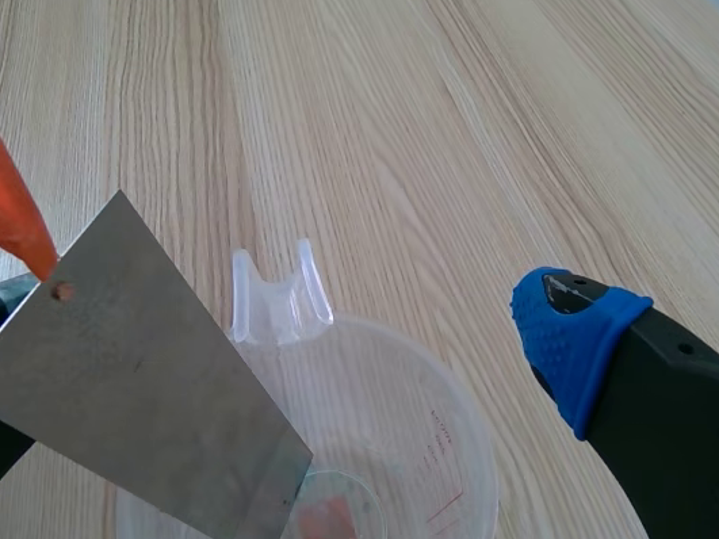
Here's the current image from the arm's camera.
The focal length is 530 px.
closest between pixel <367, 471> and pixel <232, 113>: pixel <367, 471>
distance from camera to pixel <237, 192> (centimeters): 30.0
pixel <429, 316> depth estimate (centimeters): 25.6
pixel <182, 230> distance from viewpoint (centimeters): 28.5
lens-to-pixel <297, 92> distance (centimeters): 35.1
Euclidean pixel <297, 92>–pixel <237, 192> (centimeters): 9.4
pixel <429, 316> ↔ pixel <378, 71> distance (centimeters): 19.5
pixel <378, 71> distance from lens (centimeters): 36.5
